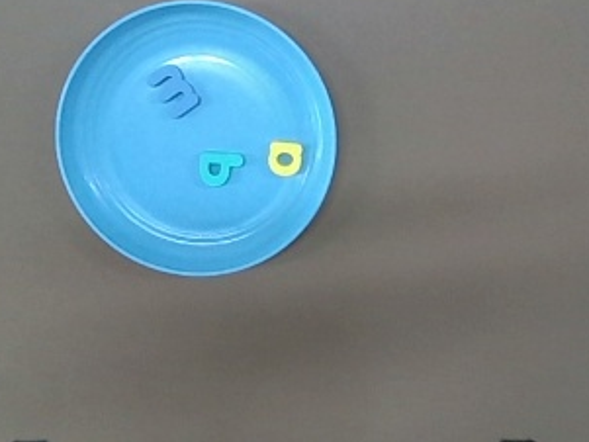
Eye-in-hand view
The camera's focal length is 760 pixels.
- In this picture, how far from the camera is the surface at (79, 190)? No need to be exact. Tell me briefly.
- The estimated depth of the surface at (79, 190) from the camera is 55 centimetres.
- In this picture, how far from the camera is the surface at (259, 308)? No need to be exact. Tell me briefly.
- The estimated depth of the surface at (259, 308) from the camera is 59 centimetres.
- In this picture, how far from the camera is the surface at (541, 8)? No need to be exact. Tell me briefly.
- The estimated depth of the surface at (541, 8) from the camera is 53 centimetres.
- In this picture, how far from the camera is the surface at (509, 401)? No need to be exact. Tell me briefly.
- The estimated depth of the surface at (509, 401) from the camera is 61 centimetres.
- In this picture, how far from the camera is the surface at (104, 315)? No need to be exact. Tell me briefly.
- The estimated depth of the surface at (104, 315) from the camera is 60 centimetres.
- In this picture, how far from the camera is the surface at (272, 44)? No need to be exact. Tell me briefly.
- The estimated depth of the surface at (272, 44) from the camera is 53 centimetres.
